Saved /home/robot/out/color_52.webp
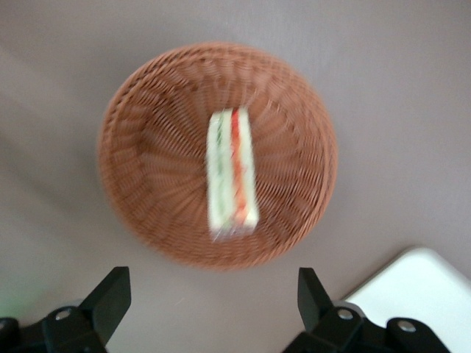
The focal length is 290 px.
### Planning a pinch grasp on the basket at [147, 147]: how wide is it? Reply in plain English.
It's about 287 mm across.

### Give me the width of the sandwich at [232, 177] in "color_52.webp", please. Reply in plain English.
My estimate is 54 mm.

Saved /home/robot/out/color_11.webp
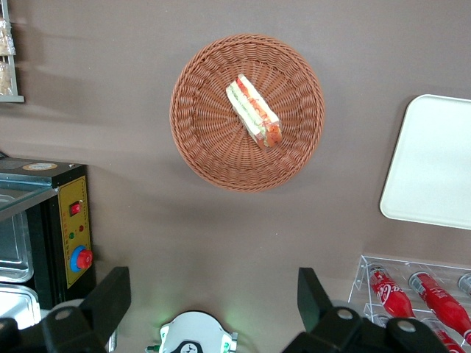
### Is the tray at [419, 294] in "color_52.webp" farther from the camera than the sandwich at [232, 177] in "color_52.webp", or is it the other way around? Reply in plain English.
Probably the tray.

